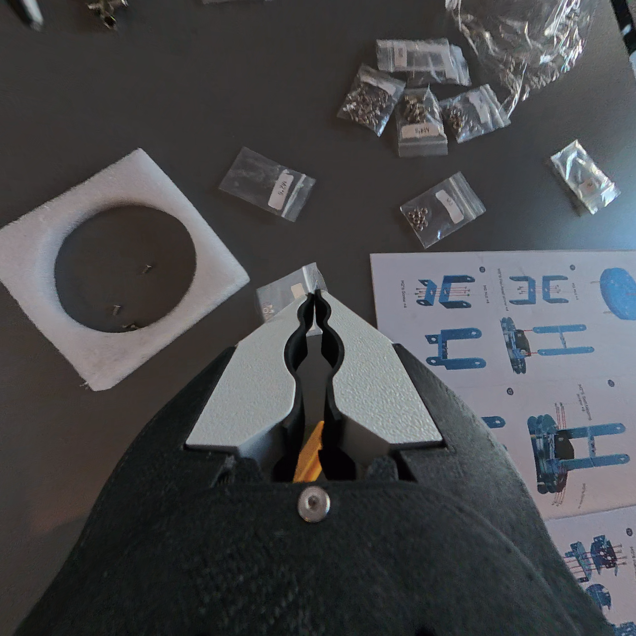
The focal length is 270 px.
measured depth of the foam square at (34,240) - 17 cm
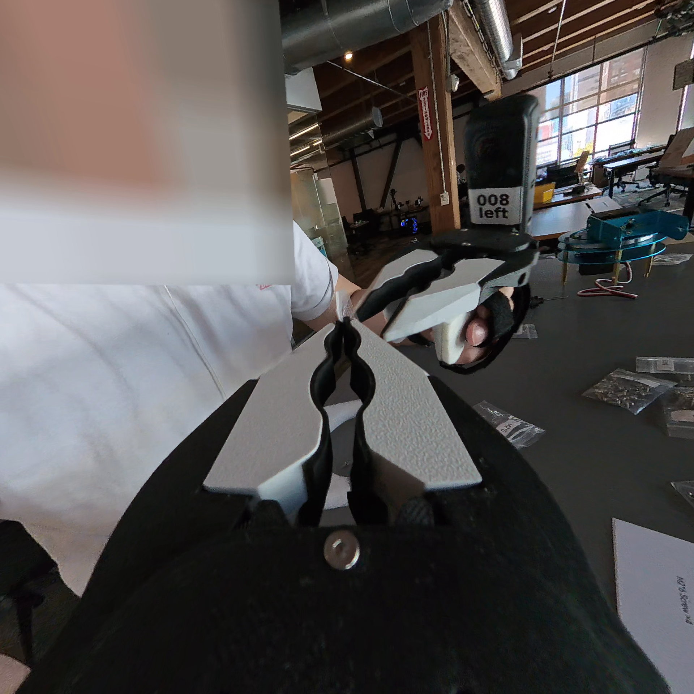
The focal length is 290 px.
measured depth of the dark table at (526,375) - 31 cm
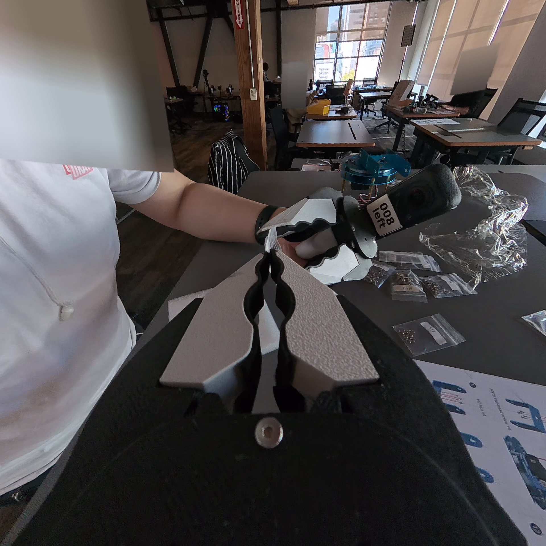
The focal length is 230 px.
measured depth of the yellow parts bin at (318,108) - 344 cm
